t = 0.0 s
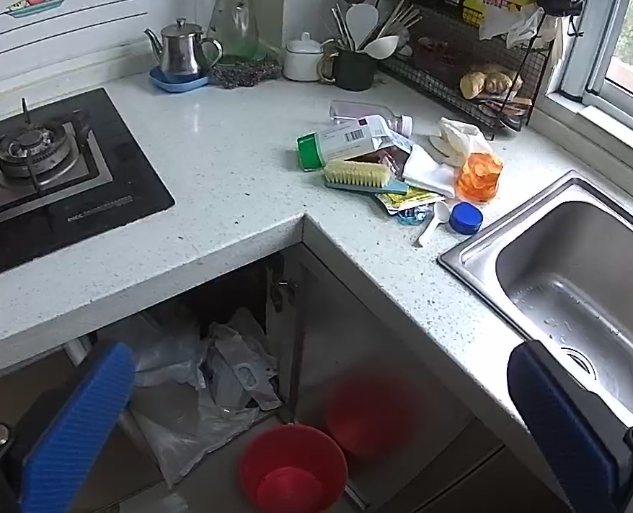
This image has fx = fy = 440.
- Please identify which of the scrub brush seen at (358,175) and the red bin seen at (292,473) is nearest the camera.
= scrub brush
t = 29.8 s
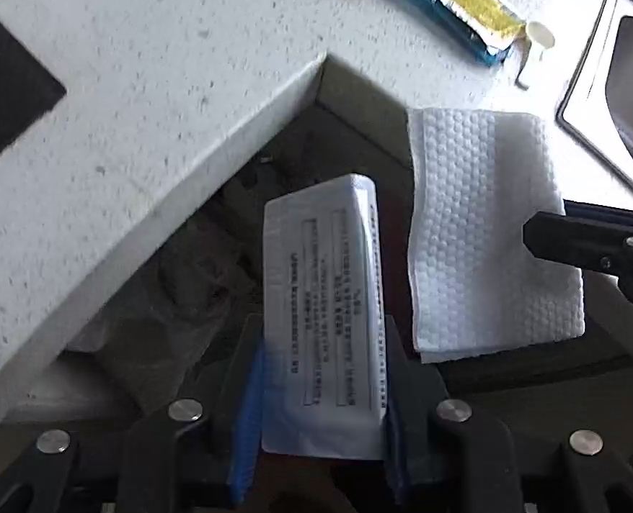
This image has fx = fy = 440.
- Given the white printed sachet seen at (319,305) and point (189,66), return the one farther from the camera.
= point (189,66)
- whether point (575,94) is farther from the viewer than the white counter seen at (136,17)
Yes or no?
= Yes
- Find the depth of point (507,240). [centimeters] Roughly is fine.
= 16
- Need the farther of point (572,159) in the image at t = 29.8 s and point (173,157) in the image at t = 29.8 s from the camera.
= point (572,159) in the image at t = 29.8 s
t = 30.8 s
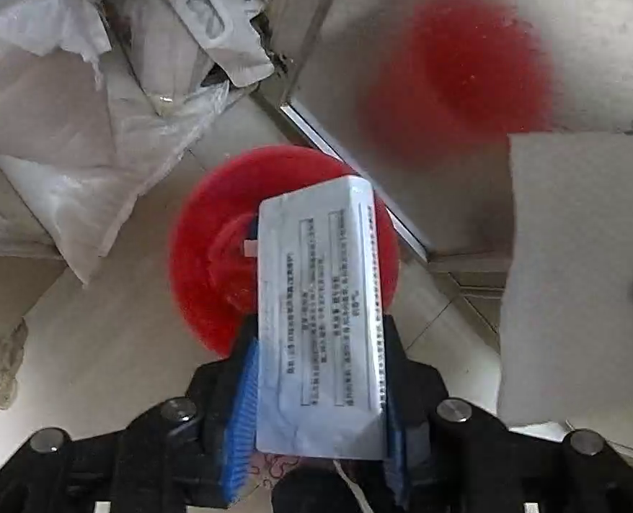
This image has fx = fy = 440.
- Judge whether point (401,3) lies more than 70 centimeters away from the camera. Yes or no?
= No
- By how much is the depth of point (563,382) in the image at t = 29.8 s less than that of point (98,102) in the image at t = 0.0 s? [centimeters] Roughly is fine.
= 27
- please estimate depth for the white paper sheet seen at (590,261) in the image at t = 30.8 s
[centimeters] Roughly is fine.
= 12
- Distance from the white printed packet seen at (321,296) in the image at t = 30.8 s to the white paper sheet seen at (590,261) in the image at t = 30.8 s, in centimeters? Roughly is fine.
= 8
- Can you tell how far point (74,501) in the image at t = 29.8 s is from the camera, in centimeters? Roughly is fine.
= 6
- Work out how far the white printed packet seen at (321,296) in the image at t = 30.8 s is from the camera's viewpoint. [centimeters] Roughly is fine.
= 10
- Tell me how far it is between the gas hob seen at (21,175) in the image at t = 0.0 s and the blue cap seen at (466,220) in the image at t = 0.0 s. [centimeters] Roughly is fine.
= 60
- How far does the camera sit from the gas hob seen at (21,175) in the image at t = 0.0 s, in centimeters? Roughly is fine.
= 51
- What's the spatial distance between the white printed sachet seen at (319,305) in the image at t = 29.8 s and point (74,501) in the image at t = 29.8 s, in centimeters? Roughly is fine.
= 6
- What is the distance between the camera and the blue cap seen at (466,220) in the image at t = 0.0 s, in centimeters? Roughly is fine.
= 53
